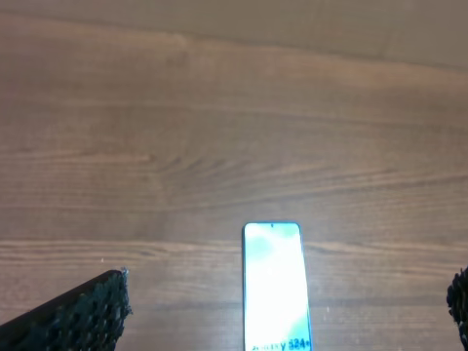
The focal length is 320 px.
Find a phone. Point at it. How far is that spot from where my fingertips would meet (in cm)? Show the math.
Where the fingertips would meet: pixel (277, 288), depth ≈ 9.5 cm
Phone: pixel (276, 311), depth ≈ 37.3 cm
Forward = object depth − fingertip depth = 37.3 − 9.5 = 27.8 cm
Right of the fingertips ≈ -0.4 cm
Down from the fingertips ≈ 12.6 cm
Distance = √(forward² + right² + down²) = √(27.8² + (-0.4)² + 12.6²) = 30.5 cm
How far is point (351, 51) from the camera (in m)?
0.61
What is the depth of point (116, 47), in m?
0.52
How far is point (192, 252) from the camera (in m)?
0.39
